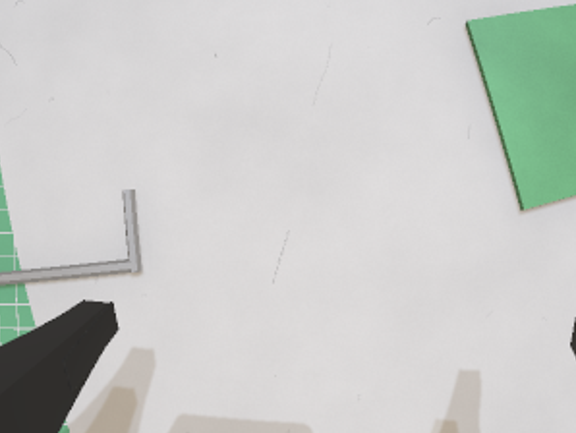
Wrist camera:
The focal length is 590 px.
> What's the range from the camera to the surface at <238, 155>?
19.2 centimetres.
> Checking: how far is the tile at <573, 99> from my camera right now?
18.6 centimetres.
> How far is the hex key at <72, 269> from me, looking through this camera?
18.7 centimetres.
> how far is it the surface at <358, 412> to the hex key at <72, 269>
10.4 centimetres.
> Quick check: how far is the surface at <451, 298> from the tile at <573, 99>?
8.3 centimetres.
> Depth reading at the surface at <387, 269>?
18.7 centimetres.
> Depth estimate for the surface at <39, 259>, please.
19.2 centimetres.
> What distance separates the surface at <256, 323> from the camera?
18.7 centimetres.
